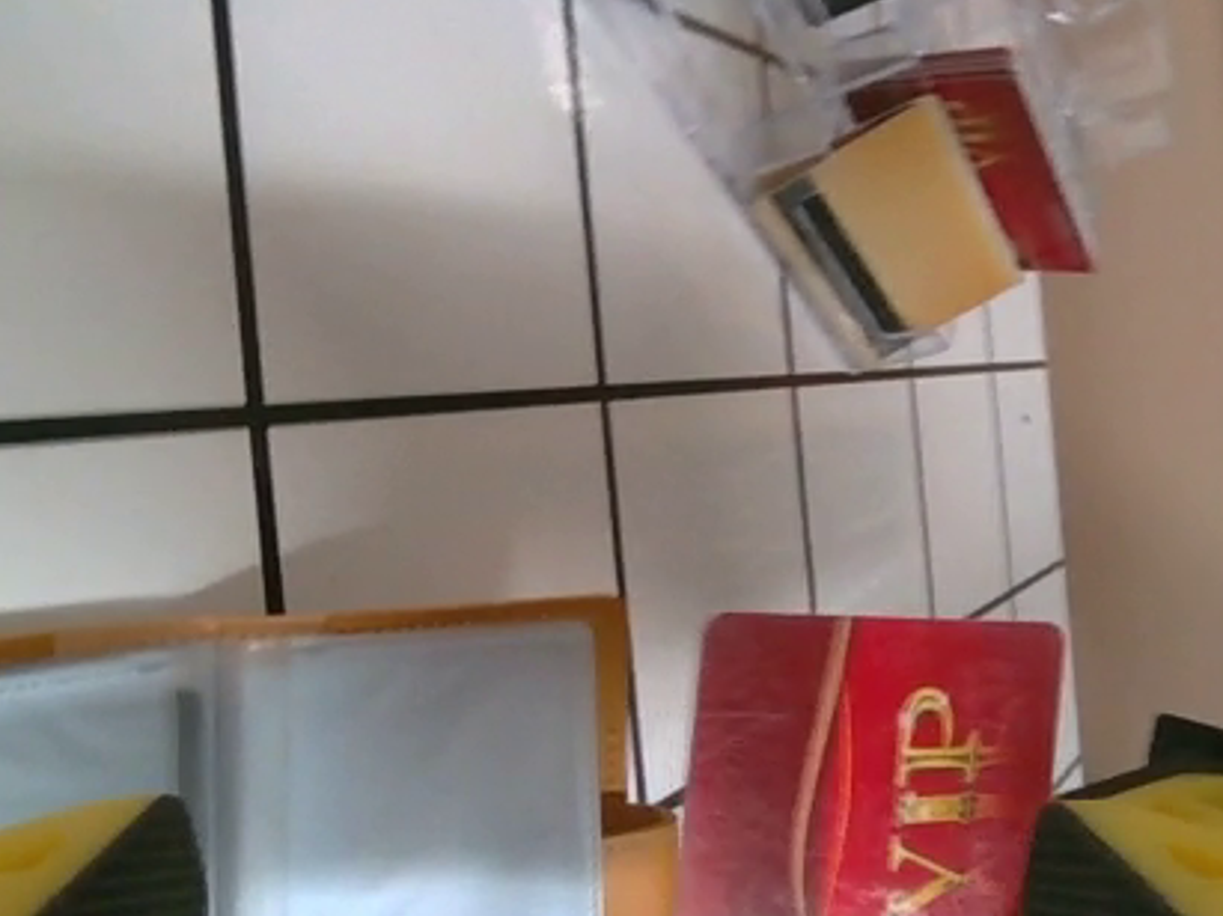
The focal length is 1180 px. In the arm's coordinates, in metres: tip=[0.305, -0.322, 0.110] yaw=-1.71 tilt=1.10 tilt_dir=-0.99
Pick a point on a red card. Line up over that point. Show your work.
Red card: pixel (870, 783)
Going straight down, the gripper lands at: (2, 770)
Offset right in the image ≈ 0.055 m
Offset up in the image ≈ 0.000 m
Image right, in the arm's axes = (cos(yaw), sin(yaw)) = (cos(-1.71), sin(-1.71)) = (-0.139, -0.990)
Image up, in the arm's axes = (-sin(yaw), cos(yaw)) = (0.990, -0.139)
Move = offset right * image right + offset up * image up = 0.055 * (-0.139, -0.990) + 0.000 * (0.990, -0.139) = (-0.008, -0.054) m
New position = tip + move = (0.305, -0.322) + (-0.008, -0.054) = (0.297, -0.376) m
Distance to move = sqrt((-0.008)^2 + (-0.054)^2) = 0.055 m
Lined up before the move (within 0.02 m)? 0.055 >= 0.02, so no
